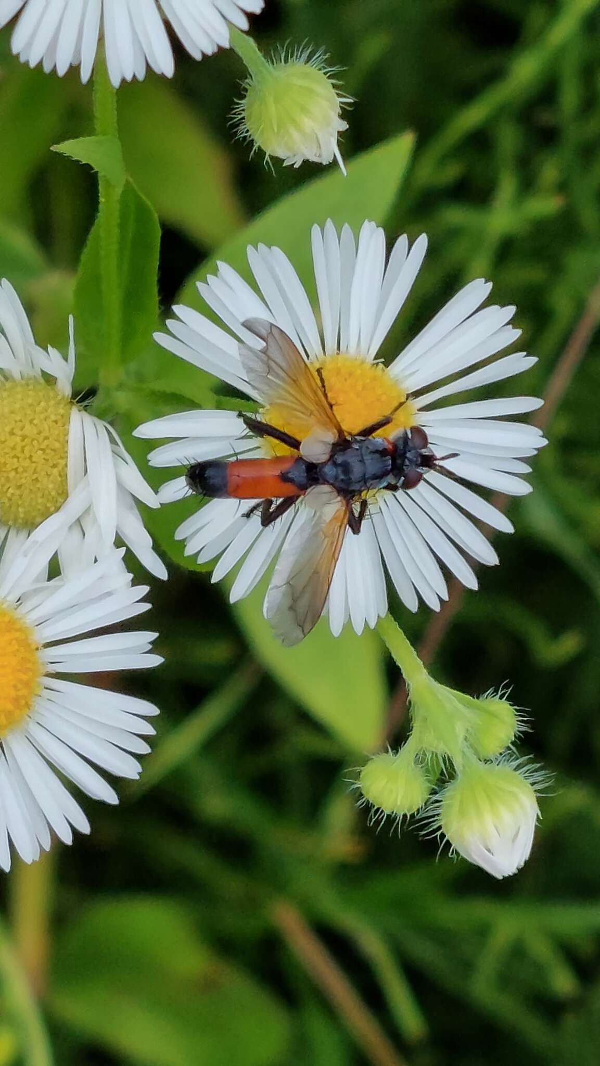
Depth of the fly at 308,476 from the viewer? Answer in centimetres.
Looks like 7 centimeters.
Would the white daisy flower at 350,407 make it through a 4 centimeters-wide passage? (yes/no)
Yes.
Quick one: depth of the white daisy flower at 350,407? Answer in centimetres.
Somewhere near 7 centimeters.
